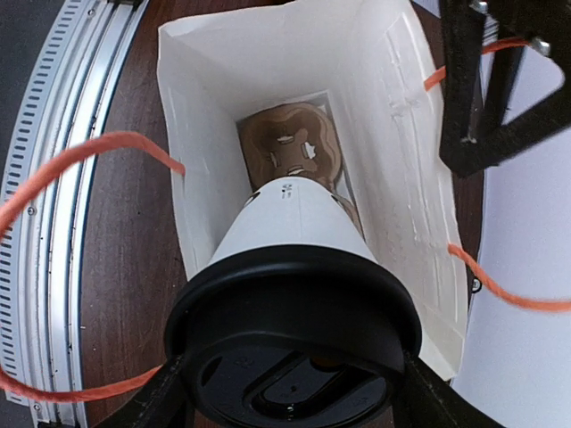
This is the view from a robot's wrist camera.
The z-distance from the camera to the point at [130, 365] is 12.5 inches.
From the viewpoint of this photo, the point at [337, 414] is 3.4 inches away.
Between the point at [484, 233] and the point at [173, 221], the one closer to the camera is the point at [173, 221].
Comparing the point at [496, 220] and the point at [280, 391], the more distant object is the point at [496, 220].
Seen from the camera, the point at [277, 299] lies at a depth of 2.9 inches.
